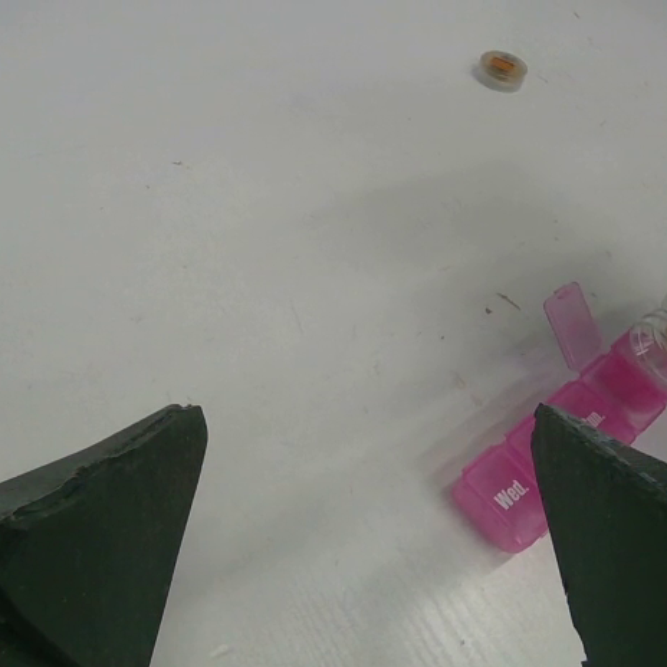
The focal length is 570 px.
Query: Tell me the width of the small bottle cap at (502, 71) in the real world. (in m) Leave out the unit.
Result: 0.036
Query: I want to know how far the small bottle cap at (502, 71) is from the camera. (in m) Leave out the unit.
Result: 0.450
